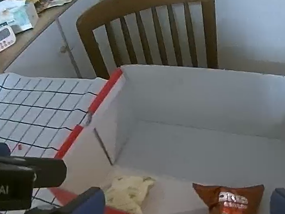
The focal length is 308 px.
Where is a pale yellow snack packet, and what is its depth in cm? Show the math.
Position in the image: (130, 192)
Opposite edges: (107, 185), (146, 197)
Apparent size = √((146 − 107)² + (197 − 185)²) = 41 px
Real size ≈ 5.1 cm
Depth = focal length × real size ÷ apparent size = 308 × 5.1 ÷ 41 = 38.3 cm
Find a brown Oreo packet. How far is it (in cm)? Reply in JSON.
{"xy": [227, 205], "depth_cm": 32.0}
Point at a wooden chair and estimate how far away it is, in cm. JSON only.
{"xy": [154, 25], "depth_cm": 101.2}
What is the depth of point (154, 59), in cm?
109.3
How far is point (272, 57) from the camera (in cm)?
120.8
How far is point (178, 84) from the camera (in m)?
0.43
